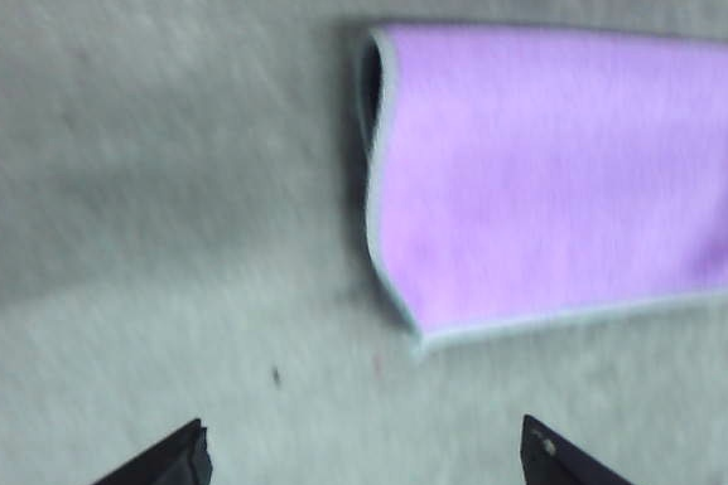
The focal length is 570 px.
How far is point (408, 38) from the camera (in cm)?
20.6
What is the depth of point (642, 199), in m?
0.289
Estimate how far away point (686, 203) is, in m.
0.304
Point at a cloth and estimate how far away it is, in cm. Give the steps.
Position in the image: (559, 173)
Edges: (555, 29), (555, 315)
Size in pixels = 315 - 29 = 286 px
Physical size ≈ 12.5 cm
Depth = focal length × physical size / size in pixels = 570 × 12.5 / 286 = 24.9 cm
